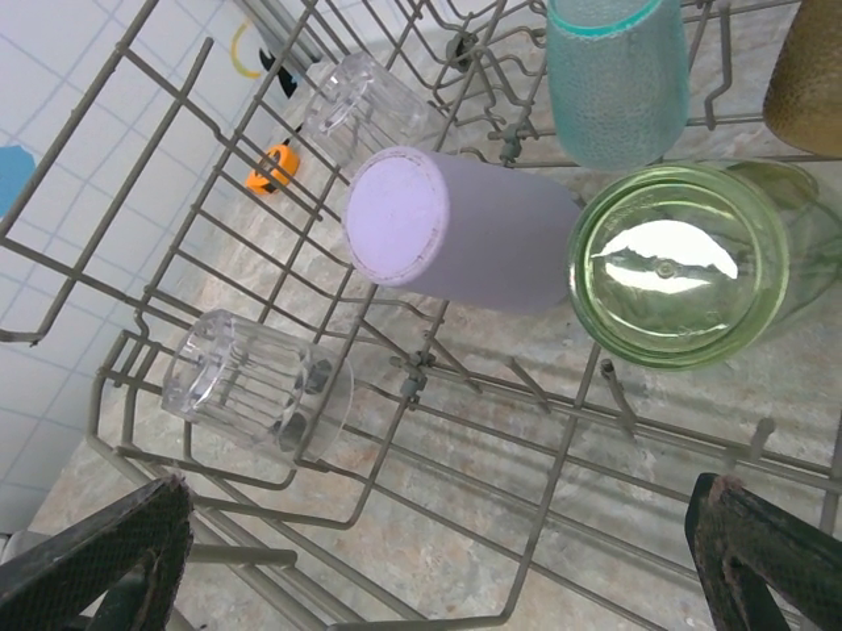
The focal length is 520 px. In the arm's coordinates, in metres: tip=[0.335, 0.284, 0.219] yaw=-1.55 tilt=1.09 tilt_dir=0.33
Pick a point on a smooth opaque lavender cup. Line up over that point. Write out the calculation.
Smooth opaque lavender cup: at (466, 230)
Going straight down, the gripper lands at: (659, 581)
Offset right in the picture ≈ -0.021 m
Offset up in the picture ≈ 0.121 m
Picture right, in the arm's axes = (cos(yaw), sin(yaw)) = (cos(-1.55), sin(-1.55)) = (0.021, -1.000)
Picture up, in the arm's axes = (-sin(yaw), cos(yaw)) = (1.000, 0.021)
Move = offset right · picture right + offset up · picture up = -0.021 · (0.021, -1.000) + 0.121 · (1.000, 0.021) = (0.121, 0.024) m
Goal = tip + move = (0.335, 0.284) + (0.121, 0.024) = (0.456, 0.308) m
Length of the move = √(0.121² + 0.024²) = 0.123 m
Lined up already (within 0.02 m)? 0.123 ≥ 0.02, so no
